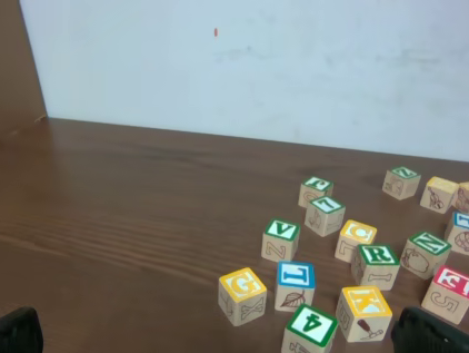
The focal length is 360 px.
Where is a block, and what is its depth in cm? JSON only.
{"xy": [309, 332], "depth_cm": 25.6}
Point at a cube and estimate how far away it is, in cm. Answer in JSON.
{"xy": [448, 300], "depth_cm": 29.2}
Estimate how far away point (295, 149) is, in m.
0.591
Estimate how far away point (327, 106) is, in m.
0.572
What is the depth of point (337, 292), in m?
0.328
